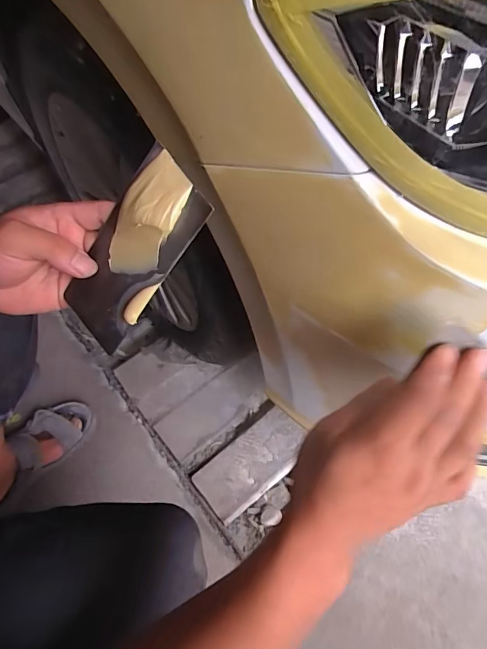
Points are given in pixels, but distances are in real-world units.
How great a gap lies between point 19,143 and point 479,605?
5.649 feet

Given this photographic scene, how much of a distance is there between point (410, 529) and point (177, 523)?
1.502 feet

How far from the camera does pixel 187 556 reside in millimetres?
420

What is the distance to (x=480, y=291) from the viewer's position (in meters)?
0.271

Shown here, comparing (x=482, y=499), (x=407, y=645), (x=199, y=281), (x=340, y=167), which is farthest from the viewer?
(x=482, y=499)

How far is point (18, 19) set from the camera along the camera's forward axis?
48.7cm

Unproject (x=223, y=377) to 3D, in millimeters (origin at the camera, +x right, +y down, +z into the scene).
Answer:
(-42, 113, 880)

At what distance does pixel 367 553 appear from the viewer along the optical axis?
0.694m

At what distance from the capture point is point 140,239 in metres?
0.293

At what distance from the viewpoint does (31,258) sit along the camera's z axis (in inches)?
11.45

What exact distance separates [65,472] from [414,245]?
2.502 ft

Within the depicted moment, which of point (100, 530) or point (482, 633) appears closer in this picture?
point (100, 530)

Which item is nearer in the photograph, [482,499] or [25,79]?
[25,79]

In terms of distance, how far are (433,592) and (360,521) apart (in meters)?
0.572

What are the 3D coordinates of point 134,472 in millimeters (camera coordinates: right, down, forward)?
(-206, 280, 782)

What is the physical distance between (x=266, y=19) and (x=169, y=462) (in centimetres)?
71.0

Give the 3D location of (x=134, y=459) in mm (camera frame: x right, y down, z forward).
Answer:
(-210, 259, 793)

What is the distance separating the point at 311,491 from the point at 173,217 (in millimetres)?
197

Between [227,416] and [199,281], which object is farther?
[227,416]

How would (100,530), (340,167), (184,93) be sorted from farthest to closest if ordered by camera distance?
(100,530), (184,93), (340,167)

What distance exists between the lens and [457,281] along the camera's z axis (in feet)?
0.897

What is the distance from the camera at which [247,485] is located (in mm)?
752

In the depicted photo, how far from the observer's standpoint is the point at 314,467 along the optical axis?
0.259 meters
